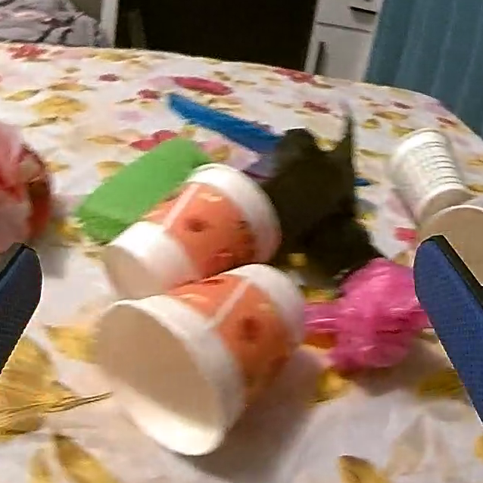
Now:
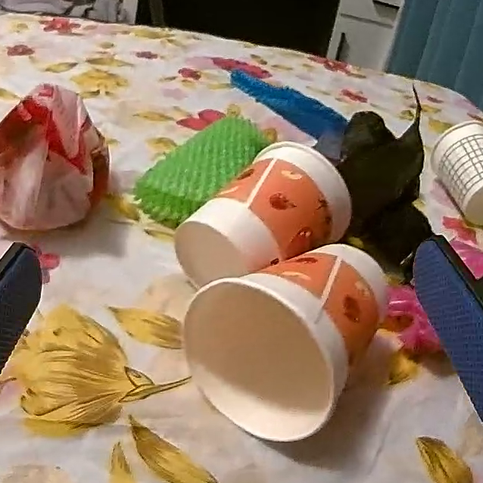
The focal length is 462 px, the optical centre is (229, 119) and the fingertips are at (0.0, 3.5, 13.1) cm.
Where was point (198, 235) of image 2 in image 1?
[120, 258]
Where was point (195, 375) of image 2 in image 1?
[116, 390]
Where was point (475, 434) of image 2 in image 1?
[407, 452]
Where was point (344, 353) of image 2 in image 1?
[239, 374]
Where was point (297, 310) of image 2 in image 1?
[182, 333]
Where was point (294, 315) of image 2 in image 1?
[176, 338]
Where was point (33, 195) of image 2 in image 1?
out of view
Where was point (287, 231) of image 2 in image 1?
[203, 252]
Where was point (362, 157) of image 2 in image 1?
[291, 175]
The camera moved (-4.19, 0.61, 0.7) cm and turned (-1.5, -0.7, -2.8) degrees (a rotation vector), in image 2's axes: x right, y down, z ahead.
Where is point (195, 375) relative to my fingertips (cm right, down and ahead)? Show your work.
Match in image 1: (116, 390)
Lens distortion: too large to triangulate
Depth ≈ 18.0 cm
Right of the camera ≈ -1.5 cm
Down from the camera ≈ 11.3 cm
Offset = (right, down, depth) - fingertips = (-1.5, 11.3, 18.0) - (0.0, 3.5, 13.1) = (-1.5, 7.8, 4.9) cm
Between the fingers? no
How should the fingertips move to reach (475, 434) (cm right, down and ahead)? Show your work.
Match in image 1: (407, 452)
Lens distortion: too large to triangulate
Depth ≈ 16.4 cm
Right of the camera ≈ 12.1 cm
Down from the camera ≈ 15.6 cm
Offset = (right, down, depth) - fingertips = (12.1, 15.6, 16.4) - (0.0, 3.5, 13.1) = (12.1, 12.1, 3.3) cm
Between the fingers? no
